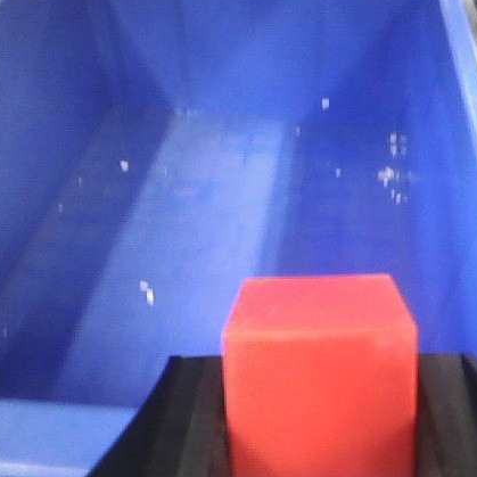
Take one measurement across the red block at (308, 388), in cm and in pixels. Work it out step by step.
Physical size ≈ 3.4 cm
Edge pixels: (225, 391), (417, 386)
Size in pixels = √((417 − 225)² + (391 − 386)²) = 192 px
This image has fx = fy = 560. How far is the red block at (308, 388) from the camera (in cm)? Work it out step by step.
Distance = focal length × physical size / size in pixels = 560 × 3.4 / 192 = 9.9 cm
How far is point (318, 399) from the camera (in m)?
0.099
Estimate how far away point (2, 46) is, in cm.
41.0
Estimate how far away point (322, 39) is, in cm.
55.8
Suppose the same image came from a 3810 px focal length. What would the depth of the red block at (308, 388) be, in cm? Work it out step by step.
Distance = focal length × physical size / size in pixels = 3810 × 3.4 / 192 = 67.5 cm
